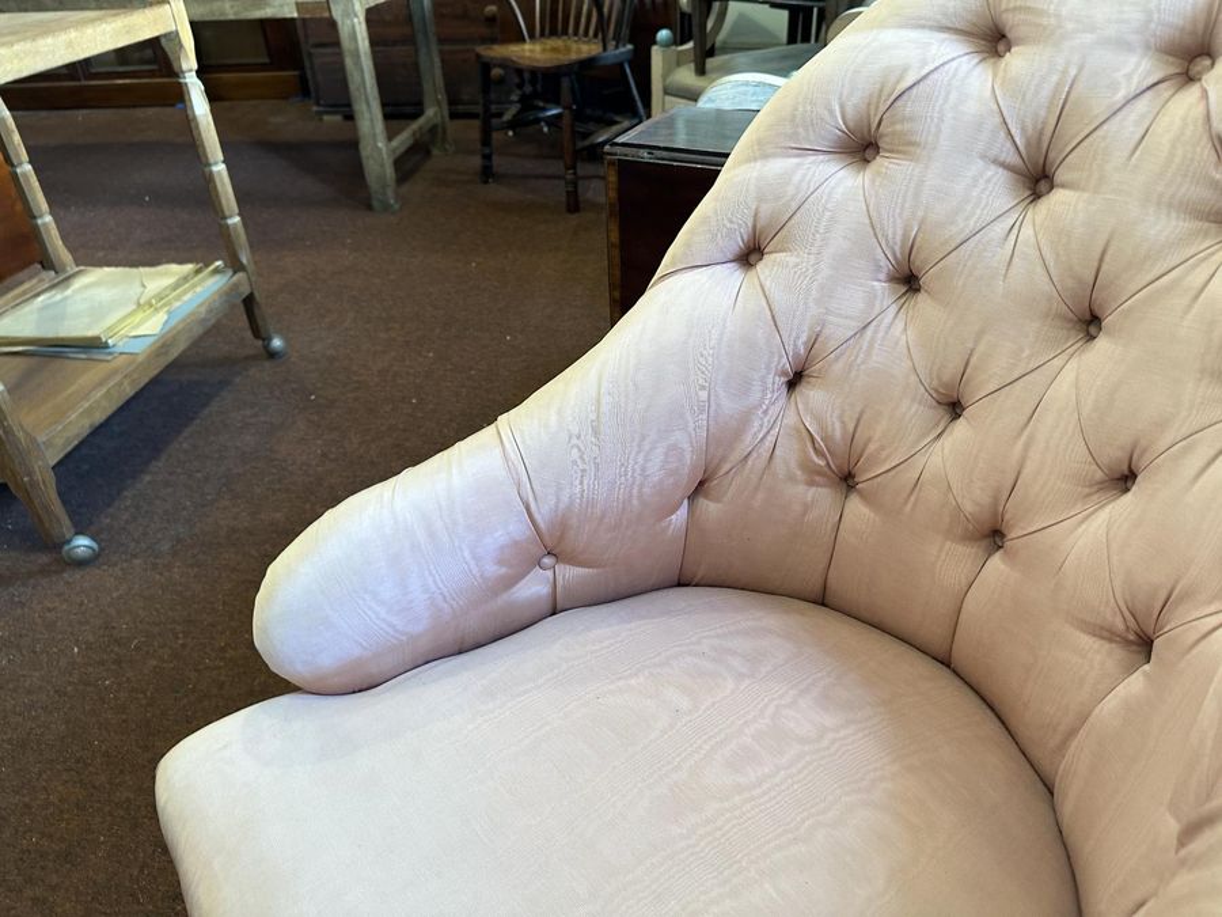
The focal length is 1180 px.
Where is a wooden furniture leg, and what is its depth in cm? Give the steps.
Position in the image: (569, 144)
Endpoints: (566, 74), (572, 212)
Apparent size = sqrt((572 - 566)^2 + (212 - 74)^2) = 138 px
True size ≈ 36.6 cm
Distance from the camera = focal length * true size / apparent size = 1180 * 36.6 / 138 = 313.0 cm
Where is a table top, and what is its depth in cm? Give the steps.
Position in the image: (684, 136)
Endpoints: (606, 148), (754, 118)
Apparent size = sqrt((754 - 606)^2 + (148 - 118)^2) = 151 px
True size ≈ 25.1 cm
Distance from the camera = focal length * true size / apparent size = 1180 * 25.1 / 151 = 196.1 cm
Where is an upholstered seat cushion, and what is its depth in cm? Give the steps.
Position in the image: (739, 64)
Endpoints: (665, 84), (820, 46)
Apparent size = sqrt((820 - 665)^2 + (84 - 46)^2) = 160 px
True size ≈ 40.3 cm
Distance from the camera = focal length * true size / apparent size = 1180 * 40.3 / 160 = 297.2 cm
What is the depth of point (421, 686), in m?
1.332
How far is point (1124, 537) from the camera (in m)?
1.215
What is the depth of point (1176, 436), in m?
1.198
